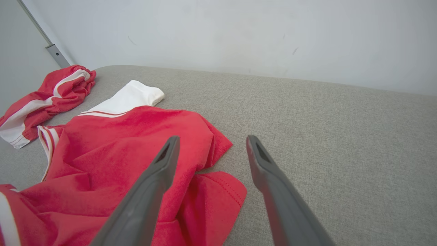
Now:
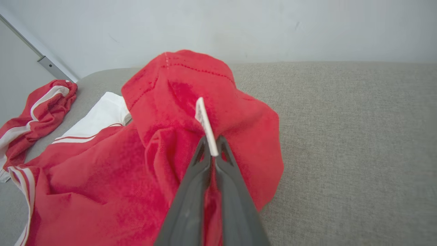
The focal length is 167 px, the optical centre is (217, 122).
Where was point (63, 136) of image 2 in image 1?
[90, 110]
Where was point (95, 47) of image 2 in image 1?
[109, 44]
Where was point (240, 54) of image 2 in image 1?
[244, 69]
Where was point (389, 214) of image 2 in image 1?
[356, 176]
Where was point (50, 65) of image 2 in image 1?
[57, 54]
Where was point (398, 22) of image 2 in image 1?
[371, 60]
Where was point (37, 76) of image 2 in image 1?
[42, 62]
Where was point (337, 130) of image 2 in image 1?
[322, 124]
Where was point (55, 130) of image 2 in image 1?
[76, 108]
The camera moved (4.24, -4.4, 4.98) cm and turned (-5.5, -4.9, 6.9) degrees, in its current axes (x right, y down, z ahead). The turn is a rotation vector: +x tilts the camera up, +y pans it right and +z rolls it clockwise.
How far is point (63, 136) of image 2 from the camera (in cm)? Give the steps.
Match in image 1: (90, 110)
Lens distortion: too large to triangulate
Depth ~ 26.6 cm
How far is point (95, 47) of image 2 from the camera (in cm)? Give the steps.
Match in image 1: (109, 44)
Lens distortion: small
Without the rotation = (109, 44) rotated by (5.5, 4.9, -6.9) degrees = (115, 41)
Shift in x = 115 - 95 = 20 px
Pixels from centre = 115 - 217 = -102 px
Depth = (focal length * move right - pixels from centre * move ahead) / shift = (167 * 4.24 - (-102) * 4.98) / 20 = (708.08 - (-507.96)) / 20 = 1216.04 / 20 = 60.8 cm
